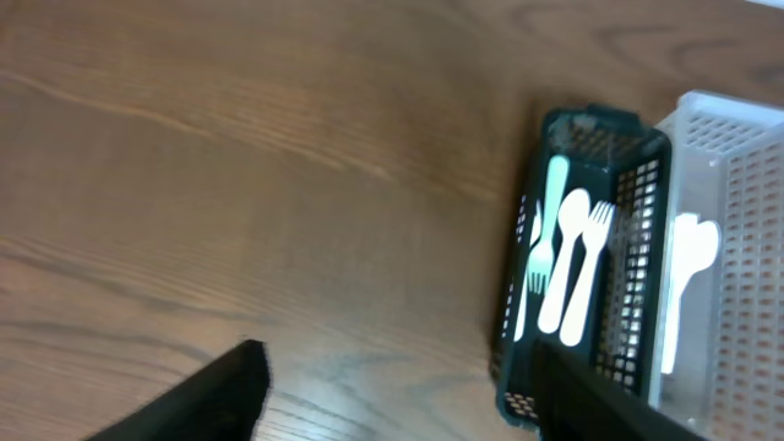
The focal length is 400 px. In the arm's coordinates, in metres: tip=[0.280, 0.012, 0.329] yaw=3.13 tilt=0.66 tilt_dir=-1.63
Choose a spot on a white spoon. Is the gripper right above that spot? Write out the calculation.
White spoon: at (572, 213)
Spot straight below the gripper: (379, 315)
Offset right in the picture ≈ 0.214 m
Offset up in the picture ≈ 0.113 m
Picture right, in the arm's axes = (cos(yaw), sin(yaw)) = (cos(3.13), sin(3.13)) = (-1.000, 0.012)
Picture up, in the arm's axes = (-sin(yaw), cos(yaw)) = (-0.012, -1.000)
Move = offset right * picture right + offset up * picture up = 0.214 * (-1.000, 0.012) + 0.113 * (-0.012, -1.000) = (-0.215, -0.110) m
Goal = tip + move = (0.280, 0.012) + (-0.215, -0.110) = (0.065, -0.098) m
Length of the move = sqrt((-0.215)^2 + (-0.110)^2) = 0.242 m
Lined up (within 0.02 m)? 0.242 >= 0.02, so no
